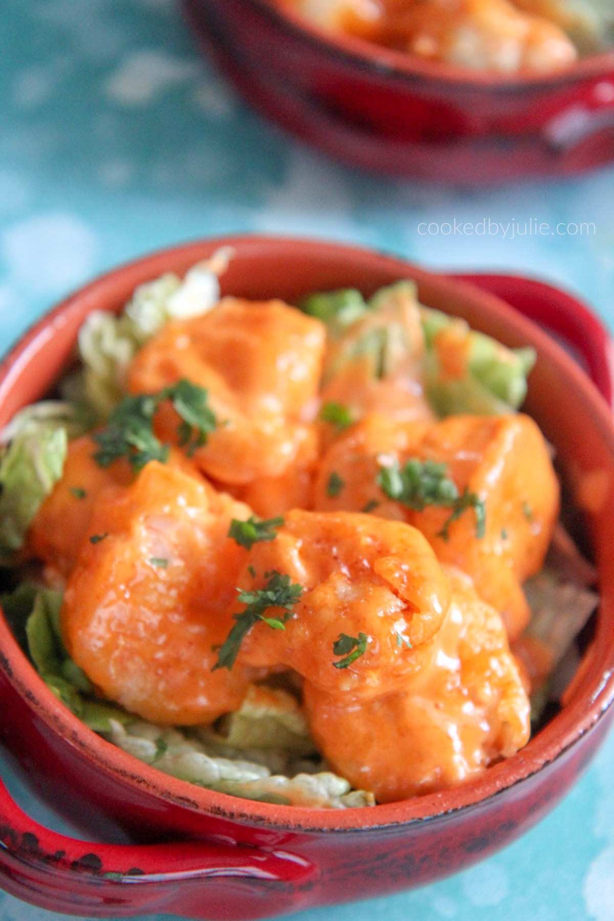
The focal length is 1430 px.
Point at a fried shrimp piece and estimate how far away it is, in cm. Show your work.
Pixel: (157, 598)
Opposite edges: (155, 461), (159, 723)
Size in the image = √((159 - 155)² + (723 - 461)²) = 262 px
Real size ≈ 5.0 cm
Depth = focal length × real size / size in the image = 1430 × 5.0 / 262 = 27.3 cm
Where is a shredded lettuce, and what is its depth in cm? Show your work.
Pixel: (232, 770)
Opposite edges: (109, 735), (374, 803)
Size in the image = √((374 - 109)² + (803 - 735)²) = 274 px
Real size ≈ 5.1 cm
Depth = focal length × real size / size in the image = 1430 × 5.1 / 274 = 26.6 cm
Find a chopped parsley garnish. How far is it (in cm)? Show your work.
Pixel: (141, 425)
Opposite edges: (94, 454), (206, 404)
Size in the image = √((206 - 94)² + (454 - 404)²) = 123 px
Real size ≈ 2.6 cm
Depth = focal length × real size / size in the image = 1430 × 2.6 / 123 = 30.2 cm
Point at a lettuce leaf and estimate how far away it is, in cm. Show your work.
Pixel: (140, 327)
Opposite edges: (73, 388), (226, 248)
Size in the image = √((226 - 73)² + (388 - 248)²) = 207 px
Real size ≈ 4.7 cm
Depth = focal length × real size / size in the image = 1430 × 4.7 / 207 = 32.5 cm
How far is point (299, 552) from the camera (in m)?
0.267
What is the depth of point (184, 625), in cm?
26.9
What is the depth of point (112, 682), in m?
0.270
